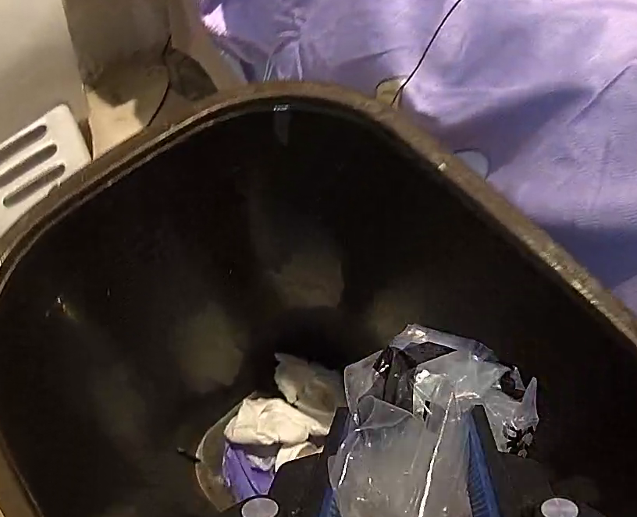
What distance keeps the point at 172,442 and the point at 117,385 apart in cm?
13.0

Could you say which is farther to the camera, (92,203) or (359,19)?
(359,19)

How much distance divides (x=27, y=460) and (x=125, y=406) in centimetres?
13.9

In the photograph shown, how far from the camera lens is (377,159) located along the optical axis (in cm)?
20.6

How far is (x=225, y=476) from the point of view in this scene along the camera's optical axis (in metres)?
0.376

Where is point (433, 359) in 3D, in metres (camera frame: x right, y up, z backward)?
(0.032, -0.028, -0.128)

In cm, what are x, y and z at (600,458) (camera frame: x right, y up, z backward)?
(12.8, -9.3, -18.0)

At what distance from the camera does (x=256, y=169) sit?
0.770 ft

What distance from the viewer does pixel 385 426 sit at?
0.116 meters

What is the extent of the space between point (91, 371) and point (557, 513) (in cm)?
23.0

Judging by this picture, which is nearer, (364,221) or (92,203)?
(92,203)

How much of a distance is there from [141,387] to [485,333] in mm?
212

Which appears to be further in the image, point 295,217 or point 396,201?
point 295,217

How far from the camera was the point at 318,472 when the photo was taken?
8.9 cm

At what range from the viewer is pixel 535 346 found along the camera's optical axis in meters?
0.187

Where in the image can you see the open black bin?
(334,214)

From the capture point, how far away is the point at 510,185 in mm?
220

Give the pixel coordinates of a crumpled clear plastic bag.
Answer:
(404, 440)

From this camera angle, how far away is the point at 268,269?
0.303m
